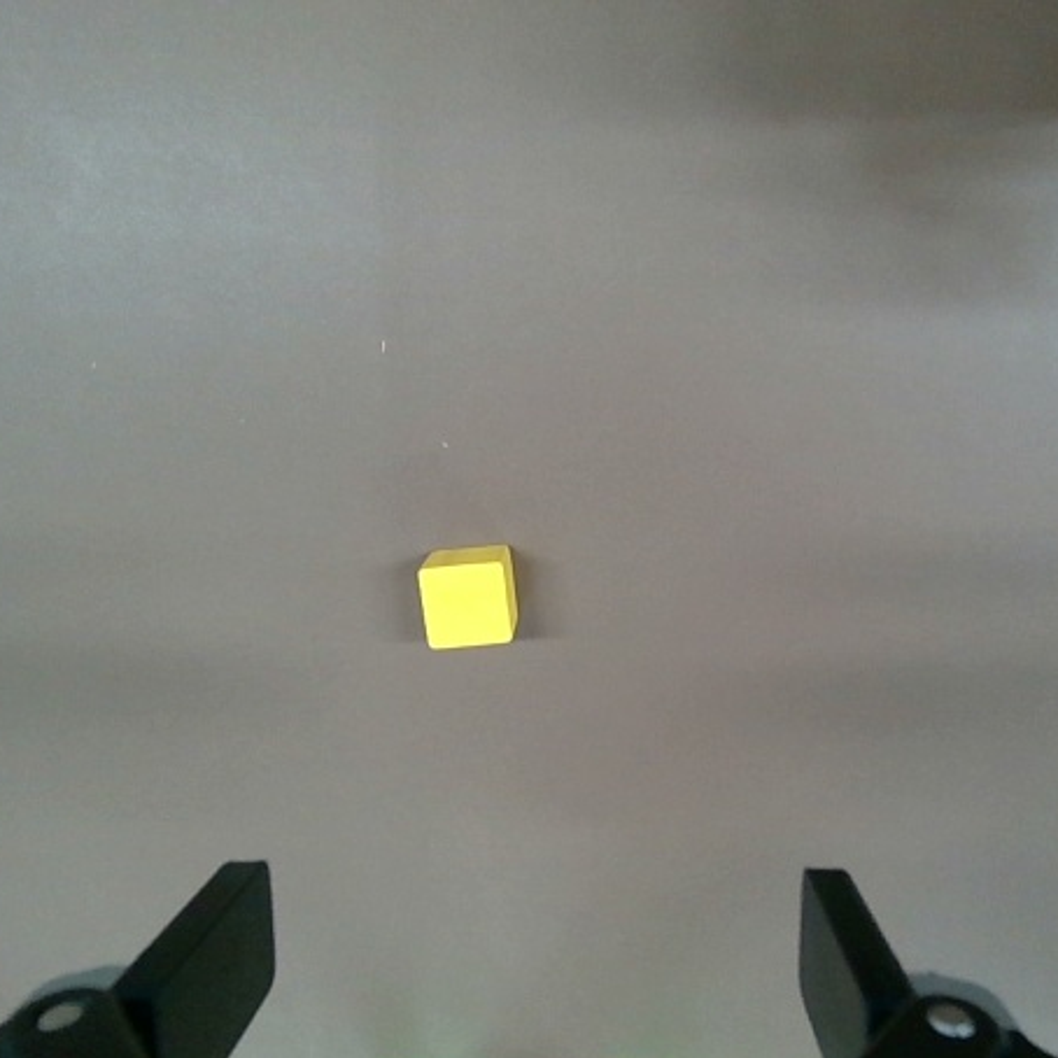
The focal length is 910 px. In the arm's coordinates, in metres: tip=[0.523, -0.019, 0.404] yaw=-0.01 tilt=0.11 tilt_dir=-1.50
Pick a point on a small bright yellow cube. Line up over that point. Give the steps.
Small bright yellow cube: pixel (467, 583)
Spot straight below the gripper: (574, 514)
Offset right in the image ≈ -0.062 m
Offset up in the image ≈ -0.031 m
Image right, in the arm's axes = (cos(yaw), sin(yaw)) = (cos(-0.01), sin(-0.01)) = (1.000, -0.010)
Image up, in the arm's axes = (-sin(yaw), cos(yaw)) = (0.010, 1.000)
Move = offset right · image right + offset up · image up = -0.062 · (1.000, -0.010) + (-0.031) · (0.010, 1.000) = (-0.062, -0.030) m
Target = tip + move = (0.523, -0.019) + (-0.062, -0.030) = (0.461, -0.049) m
Distance to move = √((-0.062)² + (-0.030)²) = 0.069 m
Lined up before moving (within 0.02 m)? 0.069 ≥ 0.02, so no
